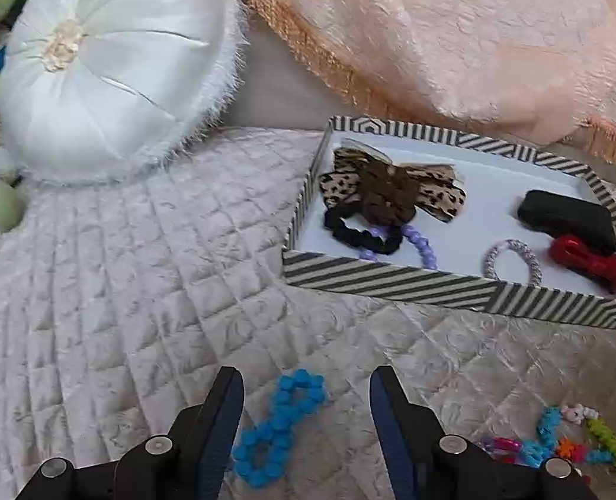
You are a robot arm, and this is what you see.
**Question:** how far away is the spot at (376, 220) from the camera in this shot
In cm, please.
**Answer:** 28.7 centimetres

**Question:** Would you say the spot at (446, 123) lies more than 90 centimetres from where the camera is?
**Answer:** no

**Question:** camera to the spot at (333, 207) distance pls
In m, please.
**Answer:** 0.312 metres

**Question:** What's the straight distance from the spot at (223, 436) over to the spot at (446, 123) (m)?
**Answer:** 0.410 metres

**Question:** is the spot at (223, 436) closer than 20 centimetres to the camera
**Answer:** yes

